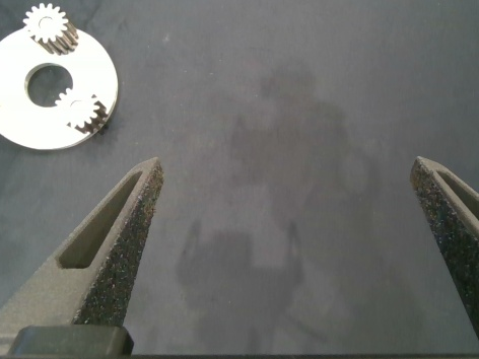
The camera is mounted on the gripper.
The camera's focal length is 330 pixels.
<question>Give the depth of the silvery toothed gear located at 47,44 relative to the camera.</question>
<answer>approximately 0.324 m</answer>
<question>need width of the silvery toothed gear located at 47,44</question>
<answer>approximately 0.141 m</answer>
